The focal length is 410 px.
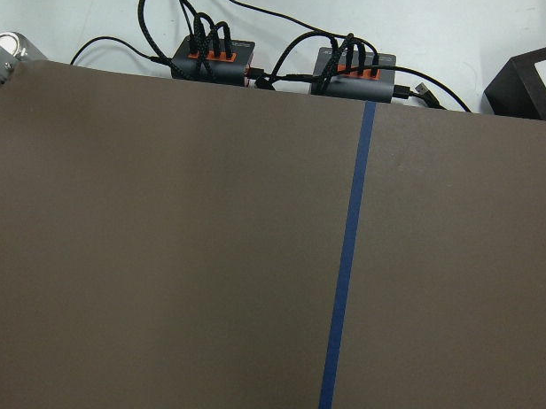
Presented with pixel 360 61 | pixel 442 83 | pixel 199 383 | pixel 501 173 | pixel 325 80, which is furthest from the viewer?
pixel 442 83

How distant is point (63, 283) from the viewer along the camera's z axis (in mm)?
373

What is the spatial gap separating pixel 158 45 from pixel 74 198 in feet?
0.878

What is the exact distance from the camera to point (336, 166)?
0.380m

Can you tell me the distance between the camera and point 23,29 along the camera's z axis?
0.576m

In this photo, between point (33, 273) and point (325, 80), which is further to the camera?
point (325, 80)

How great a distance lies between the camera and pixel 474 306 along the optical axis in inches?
13.49

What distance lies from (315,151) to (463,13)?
31.6 cm

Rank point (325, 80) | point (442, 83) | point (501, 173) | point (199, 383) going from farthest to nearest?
point (442, 83) → point (325, 80) → point (501, 173) → point (199, 383)

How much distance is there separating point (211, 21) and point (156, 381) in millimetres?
380

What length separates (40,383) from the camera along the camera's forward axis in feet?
1.159

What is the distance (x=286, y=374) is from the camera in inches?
13.41

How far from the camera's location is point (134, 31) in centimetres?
56.1

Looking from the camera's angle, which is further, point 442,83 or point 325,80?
point 442,83

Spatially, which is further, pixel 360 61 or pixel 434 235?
pixel 360 61

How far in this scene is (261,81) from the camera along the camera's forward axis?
18.18 inches

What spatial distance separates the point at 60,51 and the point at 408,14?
18.60 inches

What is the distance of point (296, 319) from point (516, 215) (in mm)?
211

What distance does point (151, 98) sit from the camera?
0.411 m

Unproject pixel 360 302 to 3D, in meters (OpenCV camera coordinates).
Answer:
(0.074, 0.084, 0.350)

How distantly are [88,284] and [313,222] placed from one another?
0.212 m

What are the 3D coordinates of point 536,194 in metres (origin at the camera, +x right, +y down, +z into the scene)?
(0.232, -0.009, 0.361)

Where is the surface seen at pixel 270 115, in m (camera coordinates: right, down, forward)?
(-0.002, -0.087, 0.398)
